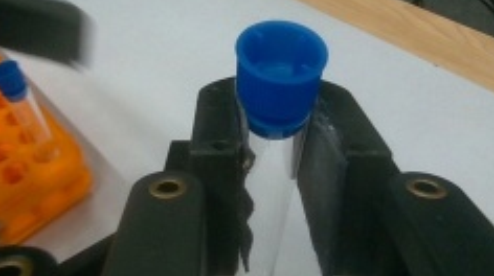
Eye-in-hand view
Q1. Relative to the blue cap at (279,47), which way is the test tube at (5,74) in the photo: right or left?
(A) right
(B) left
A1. B

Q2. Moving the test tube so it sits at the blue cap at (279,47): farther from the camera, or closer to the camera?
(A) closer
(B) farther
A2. A

